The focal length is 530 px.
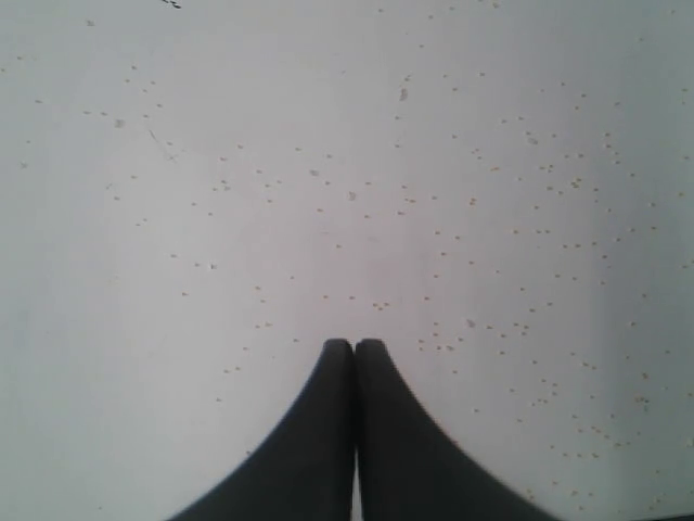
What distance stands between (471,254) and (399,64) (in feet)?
0.350

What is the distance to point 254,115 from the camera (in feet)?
0.925

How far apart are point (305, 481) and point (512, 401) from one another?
243 millimetres

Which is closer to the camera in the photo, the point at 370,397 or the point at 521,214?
the point at 370,397

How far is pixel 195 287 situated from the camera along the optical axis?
0.930ft

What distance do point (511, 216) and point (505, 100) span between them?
6.1 cm

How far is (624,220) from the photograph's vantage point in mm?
281

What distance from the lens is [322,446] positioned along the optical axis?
0.075 metres

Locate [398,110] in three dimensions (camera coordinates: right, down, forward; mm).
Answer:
(28, -67, 282)

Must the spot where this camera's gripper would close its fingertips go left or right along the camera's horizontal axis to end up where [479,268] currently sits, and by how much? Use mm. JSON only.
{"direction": "right", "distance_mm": 69}

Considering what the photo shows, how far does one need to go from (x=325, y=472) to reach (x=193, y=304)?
22.9 centimetres

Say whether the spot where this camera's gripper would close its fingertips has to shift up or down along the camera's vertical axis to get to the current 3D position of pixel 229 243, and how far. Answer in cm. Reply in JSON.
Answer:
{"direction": "up", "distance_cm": 2.8}

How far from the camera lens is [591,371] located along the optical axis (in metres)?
0.283

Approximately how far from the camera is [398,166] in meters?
0.282

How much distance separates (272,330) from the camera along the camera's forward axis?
284mm

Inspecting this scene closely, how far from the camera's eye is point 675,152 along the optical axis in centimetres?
28.0

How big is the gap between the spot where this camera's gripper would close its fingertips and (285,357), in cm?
17.2

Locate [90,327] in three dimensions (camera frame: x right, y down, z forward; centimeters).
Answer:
(-13.5, 4.8, 28.4)

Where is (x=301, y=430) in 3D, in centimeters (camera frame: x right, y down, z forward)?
(-0.7, 2.9, 8.0)

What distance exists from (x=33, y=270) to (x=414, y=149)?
0.692 ft

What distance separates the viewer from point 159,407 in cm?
28.5

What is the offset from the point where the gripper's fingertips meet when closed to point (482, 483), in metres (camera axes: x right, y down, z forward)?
(0.015, -0.002, -0.053)

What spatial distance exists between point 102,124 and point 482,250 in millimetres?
210

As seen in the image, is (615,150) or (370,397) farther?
(615,150)

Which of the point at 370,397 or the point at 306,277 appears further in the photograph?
the point at 306,277
